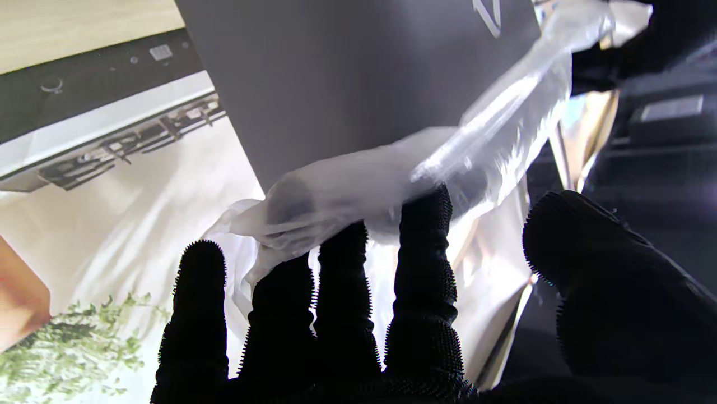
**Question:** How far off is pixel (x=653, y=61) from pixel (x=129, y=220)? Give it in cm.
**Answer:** Roughly 57.7cm in a straight line.

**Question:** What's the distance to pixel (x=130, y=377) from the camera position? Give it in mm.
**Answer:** It's 371mm away.

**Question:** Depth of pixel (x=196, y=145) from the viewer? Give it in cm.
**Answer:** Approximately 45.8cm.

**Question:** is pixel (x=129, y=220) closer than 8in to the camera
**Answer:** no

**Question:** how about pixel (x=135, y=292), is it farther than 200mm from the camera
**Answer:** yes

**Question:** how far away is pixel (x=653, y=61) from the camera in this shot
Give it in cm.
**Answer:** It's roughly 25.4cm from the lens.

